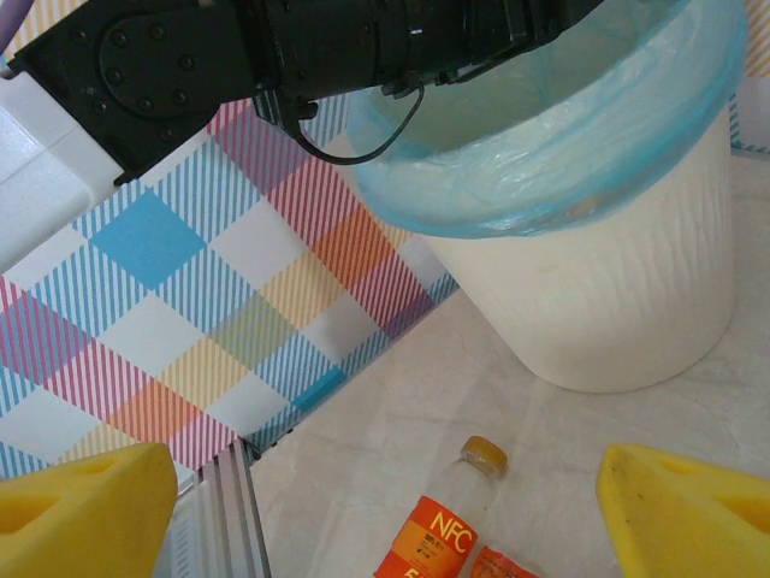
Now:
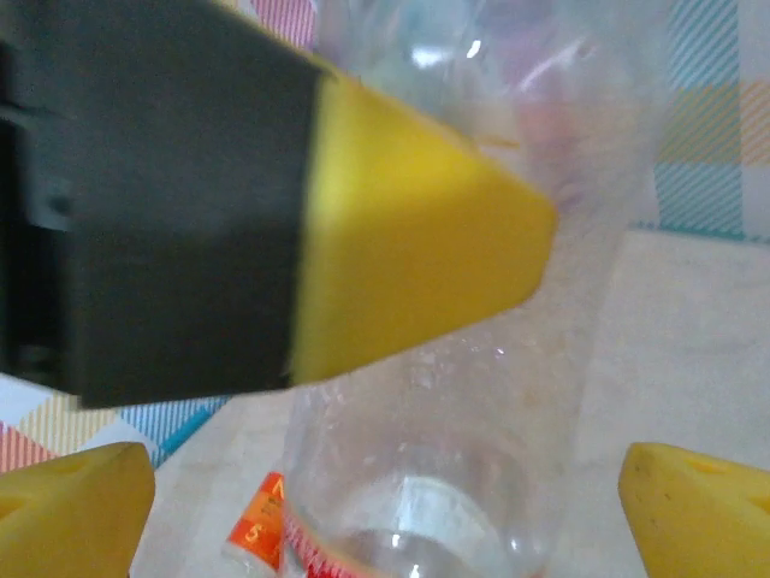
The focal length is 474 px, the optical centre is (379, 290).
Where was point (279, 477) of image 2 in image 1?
[439, 508]
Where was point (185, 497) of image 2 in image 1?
[321, 477]
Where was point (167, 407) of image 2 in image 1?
[301, 365]
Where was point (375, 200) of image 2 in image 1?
out of view
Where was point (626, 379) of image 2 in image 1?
out of view
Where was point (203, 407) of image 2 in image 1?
[339, 367]
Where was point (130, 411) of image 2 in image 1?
[264, 367]
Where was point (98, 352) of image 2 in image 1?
moved
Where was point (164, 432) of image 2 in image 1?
[297, 390]
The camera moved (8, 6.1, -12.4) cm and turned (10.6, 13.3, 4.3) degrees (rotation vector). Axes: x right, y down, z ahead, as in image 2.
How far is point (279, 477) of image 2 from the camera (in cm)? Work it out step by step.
In image 1: (439, 508)
Lens distortion: small
With the camera's turn undone = (439, 508) rotated by (-10.6, -13.3, -4.3) degrees = (350, 622)
Disparity in y = 622 - 477 = 145 px
Pixels from centre = 622 - 290 = 332 px
Depth = (focal length · move down - pixels from centre · move ahead) / disparity = (474 · 6.1 - 332 · (-12.4)) / 145 = (2891.4 - (-4116.8)) / 145 = 7008.2 / 145 = 48.3 cm
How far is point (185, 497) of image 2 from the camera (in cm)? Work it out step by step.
In image 1: (321, 477)
Lens distortion: small
With the camera's turn undone = (321, 477) rotated by (-10.6, -13.3, -4.3) degrees = (212, 612)
Disparity in y = 612 - 497 = 115 px
Pixels from centre = 612 - 290 = 322 px
Depth = (focal length · move down - pixels from centre · move ahead) / disparity = (474 · 6.1 - 322 · (-12.4)) / 115 = (2891.4 - (-3992.8)) / 115 = 6884.2 / 115 = 59.9 cm
